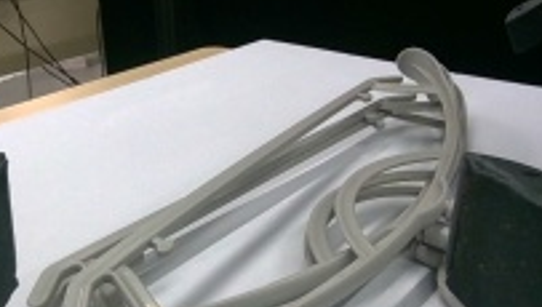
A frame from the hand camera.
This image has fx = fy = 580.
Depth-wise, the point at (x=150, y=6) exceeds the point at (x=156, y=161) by 1.096 m.
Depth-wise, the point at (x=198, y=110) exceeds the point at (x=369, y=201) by 0.148 m.
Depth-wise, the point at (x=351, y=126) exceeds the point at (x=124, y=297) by 0.197 m.
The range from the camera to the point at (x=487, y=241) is 0.096 m.
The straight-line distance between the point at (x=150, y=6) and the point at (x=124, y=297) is 1.387 m.
